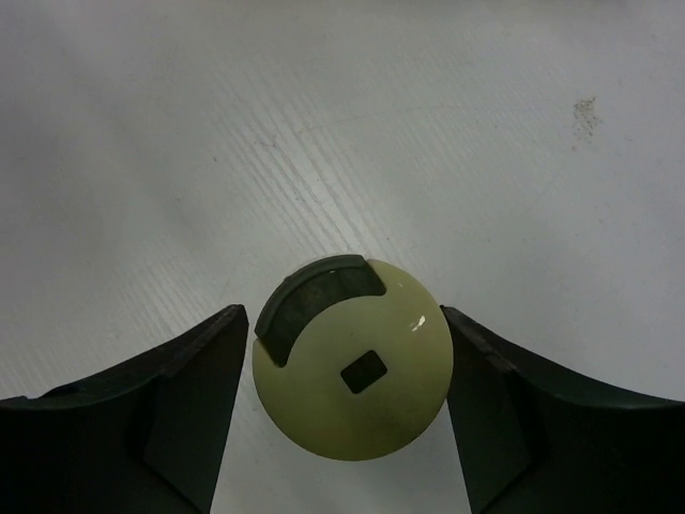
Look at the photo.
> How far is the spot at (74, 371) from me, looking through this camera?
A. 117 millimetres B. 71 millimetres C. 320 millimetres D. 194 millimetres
D. 194 millimetres
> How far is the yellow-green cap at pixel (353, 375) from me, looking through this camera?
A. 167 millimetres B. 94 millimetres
B. 94 millimetres
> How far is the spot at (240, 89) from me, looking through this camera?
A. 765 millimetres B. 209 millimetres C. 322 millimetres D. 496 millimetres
B. 209 millimetres
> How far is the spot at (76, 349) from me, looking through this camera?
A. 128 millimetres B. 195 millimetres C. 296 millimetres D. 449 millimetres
B. 195 millimetres
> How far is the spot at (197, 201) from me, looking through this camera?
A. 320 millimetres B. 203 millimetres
B. 203 millimetres
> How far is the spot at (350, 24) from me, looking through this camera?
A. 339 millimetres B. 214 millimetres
B. 214 millimetres
